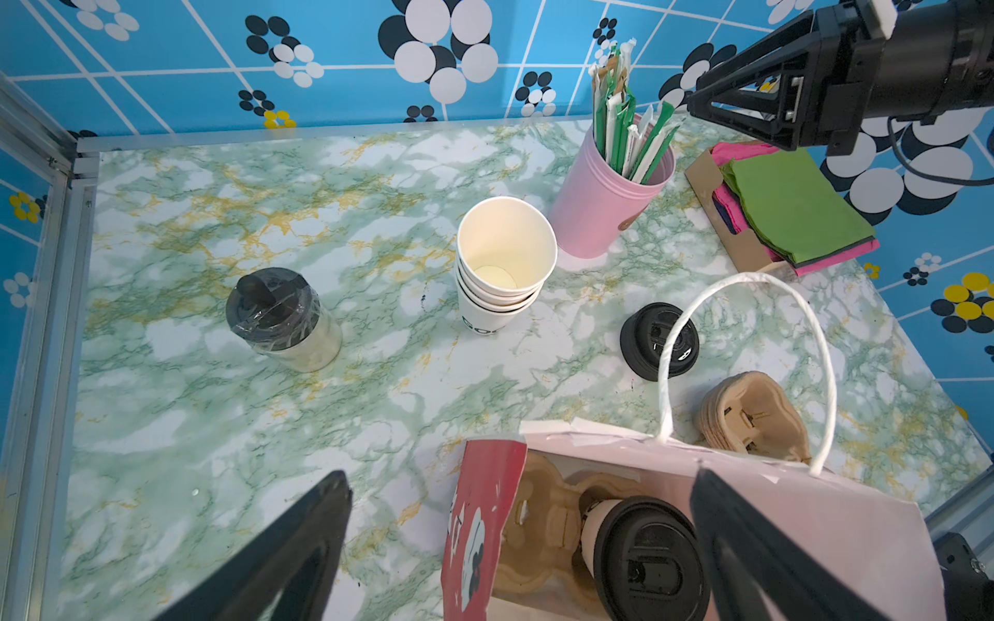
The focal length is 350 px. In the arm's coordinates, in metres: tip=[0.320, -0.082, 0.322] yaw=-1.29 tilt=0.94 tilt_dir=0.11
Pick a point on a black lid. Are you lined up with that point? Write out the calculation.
Black lid: at (645, 559)
Where the gripper would land if it went straight down: (447, 474)
Offset right in the picture ≈ 0.139 m
Offset up in the picture ≈ -0.053 m
Picture right, in the arm's axes = (cos(yaw), sin(yaw)) = (cos(-1.29), sin(-1.29)) = (0.277, -0.961)
Picture up, in the arm's axes = (-sin(yaw), cos(yaw)) = (0.961, 0.277)
Move = offset right · picture right + offset up · picture up = 0.139 · (0.277, -0.961) + (-0.053) · (0.961, 0.277) = (-0.012, -0.148) m
Goal = tip + move = (0.320, -0.082) + (-0.012, -0.148) = (0.308, -0.230) m
Distance to move = √((-0.012)² + (-0.148)²) = 0.148 m
Lined up (within 0.02 m)? 0.148 ≥ 0.02, so no
